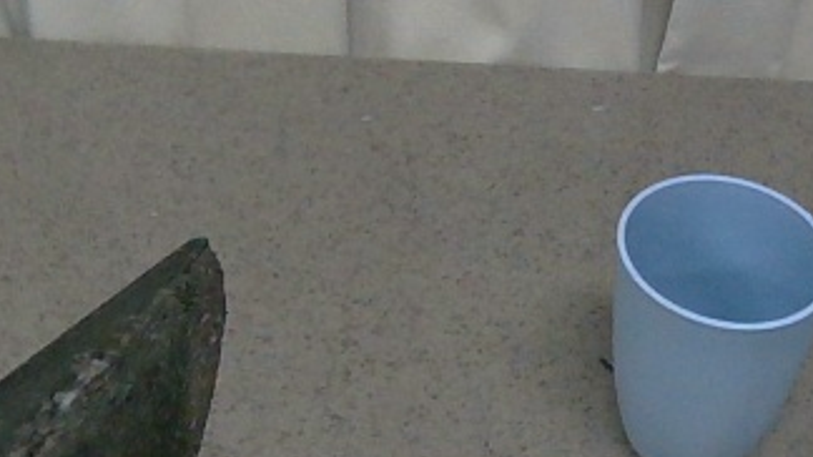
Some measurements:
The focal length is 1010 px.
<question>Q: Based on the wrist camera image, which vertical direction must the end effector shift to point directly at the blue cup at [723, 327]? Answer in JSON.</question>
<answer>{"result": "down"}</answer>
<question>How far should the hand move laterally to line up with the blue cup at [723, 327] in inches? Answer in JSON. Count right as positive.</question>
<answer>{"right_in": 1.9}</answer>
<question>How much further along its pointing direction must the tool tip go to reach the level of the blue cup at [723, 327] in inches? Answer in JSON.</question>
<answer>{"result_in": 6.4}</answer>
